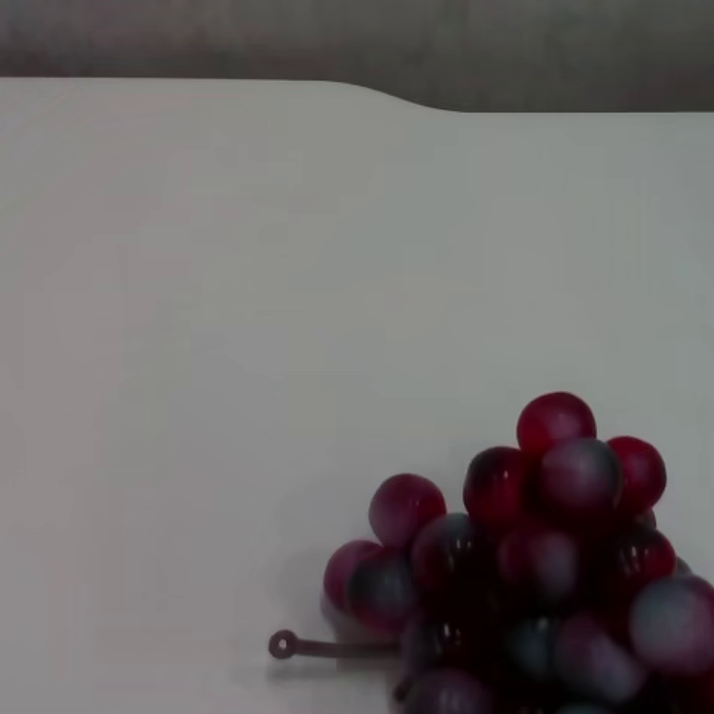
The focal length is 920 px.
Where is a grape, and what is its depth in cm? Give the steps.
Location: (676, 617)
Opposite edges: (679, 577), (679, 675)
Size in pixels = 675 - 577 = 98 px
Actual size ≈ 1.7 cm
Distance from the camera = focal length × actual size / size in pixels = 920 × 1.7 / 98 = 16.0 cm
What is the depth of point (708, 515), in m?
0.255
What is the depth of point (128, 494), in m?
0.235
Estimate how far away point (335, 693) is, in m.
0.206
